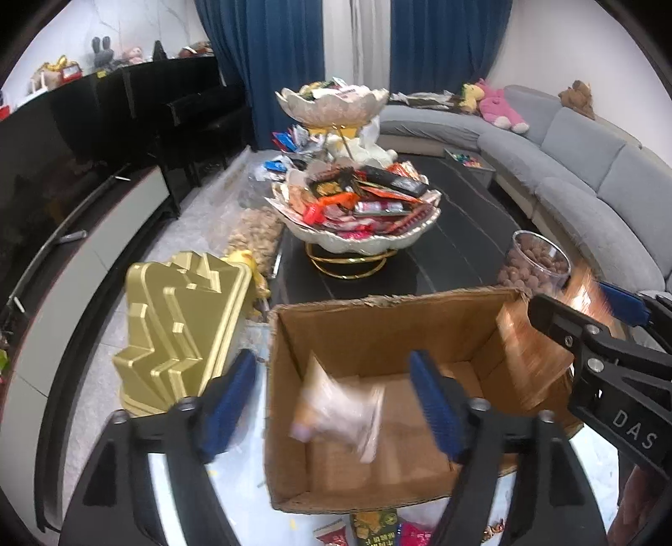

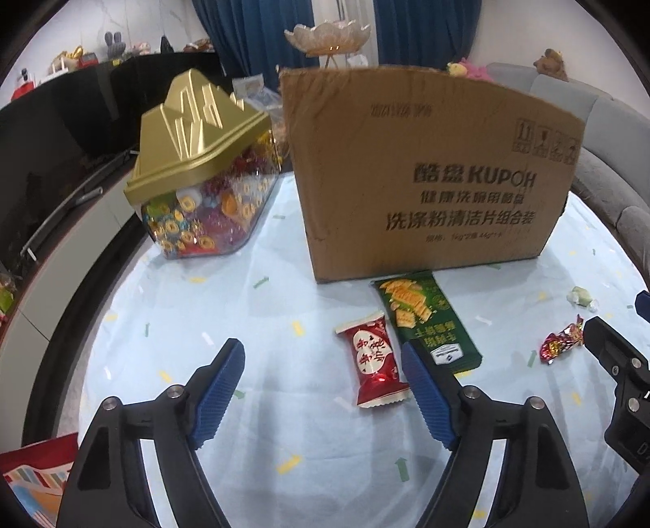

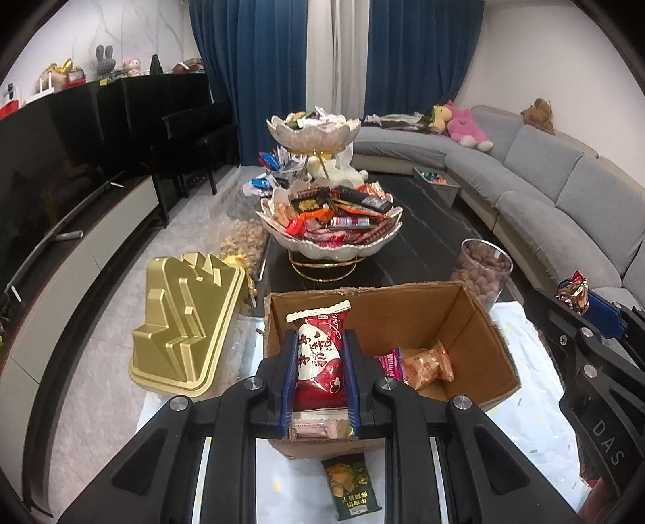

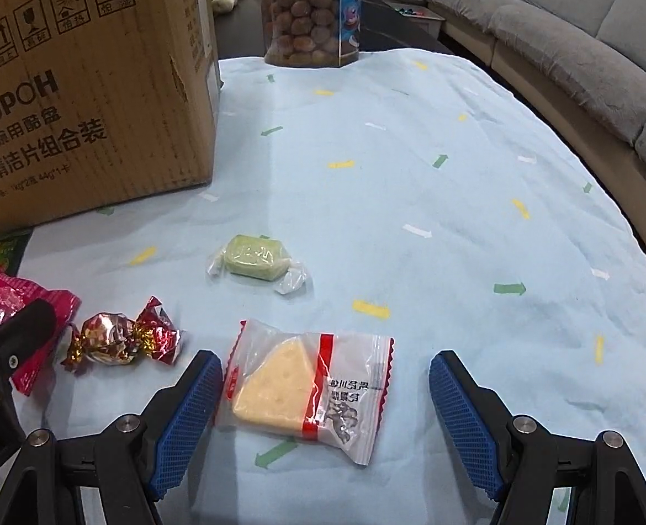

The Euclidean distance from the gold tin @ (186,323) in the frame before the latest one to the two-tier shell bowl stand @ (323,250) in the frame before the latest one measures 9in.
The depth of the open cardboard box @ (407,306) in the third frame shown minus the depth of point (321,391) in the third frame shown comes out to 7in.
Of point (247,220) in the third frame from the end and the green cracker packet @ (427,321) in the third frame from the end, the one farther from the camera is point (247,220) in the third frame from the end.
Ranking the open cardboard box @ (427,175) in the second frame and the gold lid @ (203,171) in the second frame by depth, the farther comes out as the gold lid.
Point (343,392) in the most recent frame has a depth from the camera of 4in.
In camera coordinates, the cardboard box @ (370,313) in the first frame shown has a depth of 8in.
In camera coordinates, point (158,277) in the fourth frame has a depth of 6in.
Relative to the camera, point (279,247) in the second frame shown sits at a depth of 9in.
